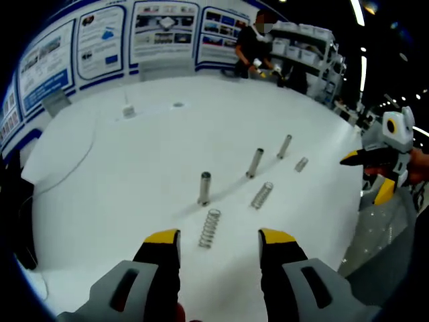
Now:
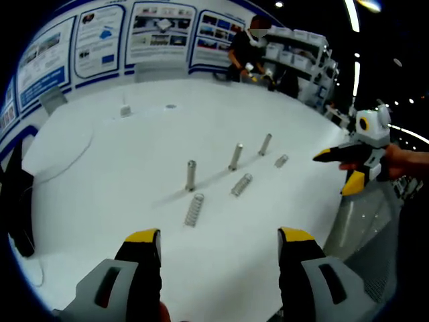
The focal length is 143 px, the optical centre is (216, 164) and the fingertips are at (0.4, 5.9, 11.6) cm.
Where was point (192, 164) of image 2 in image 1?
[206, 176]
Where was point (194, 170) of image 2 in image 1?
[208, 182]
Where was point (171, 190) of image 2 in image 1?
[183, 204]
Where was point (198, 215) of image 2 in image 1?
[213, 234]
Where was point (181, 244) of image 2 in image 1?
[196, 269]
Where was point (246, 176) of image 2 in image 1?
[266, 184]
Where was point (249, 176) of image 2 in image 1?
[269, 184]
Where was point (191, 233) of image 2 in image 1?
[206, 257]
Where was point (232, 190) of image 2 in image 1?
[252, 202]
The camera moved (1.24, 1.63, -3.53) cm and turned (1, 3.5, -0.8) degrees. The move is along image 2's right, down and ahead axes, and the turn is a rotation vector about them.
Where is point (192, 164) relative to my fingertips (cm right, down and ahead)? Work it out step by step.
In image 1: (206, 176)
Lens distortion: small
With the camera's turn undone = (206, 176) rotated by (-1, -3.5, 0.8) degrees = (197, 178)
Shift in y = 178 − 164 = 14 px
Pixels from centre = 178 − 164 = 14 px
Depth = (focal length × move down − pixels from centre × move ahead) / shift = (143 × 1.63 − 14 × (-3.53)) / 14 = (233.09 − (-49.42)) / 14 = 282.51 / 14 = 20.2 cm
Right of the camera = (x − centre x) × depth / focal length = (192 − 216) × 20.2 / 143 = -3.4 cm
Down from the camera = (y − centre y) × depth / focal length = (164 − 164) × 20.2 / 143 = 0.0 cm
Offset = (right, down, depth) − fingertips = (-3.4, 0.0, 20.2) − (0.4, 5.9, 11.6) = (-3.8, -5.9, 8.6) cm
Is that point where the fingertips would close? no
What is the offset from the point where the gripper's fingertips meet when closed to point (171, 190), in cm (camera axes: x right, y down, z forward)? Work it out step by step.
In image 1: (183, 204)
Lens distortion: small
With the camera's turn undone = (183, 204) rotated by (-1, -3.5, 0.8) degrees = (173, 207)
Shift in y = 207 − 190 = 17 px
Pixels from centre = 207 − 164 = 43 px
Depth = (focal length × move down − pixels from centre × move ahead) / shift = (143 × 1.63 − 43 × (-3.53)) / 17 = (233.09 − (-151.79)) / 17 = 384.88 / 17 = 22.6 cm
Right of the camera ≈ -7.4 cm
Down from the camera ≈ 4.5 cm
Offset = (right, down, depth) − fingertips = (-7.4, 4.5, 22.6) − (0.4, 5.9, 11.6) = (-7.8, -1.4, 11.0) cm
Is that point where the fingertips would close? no
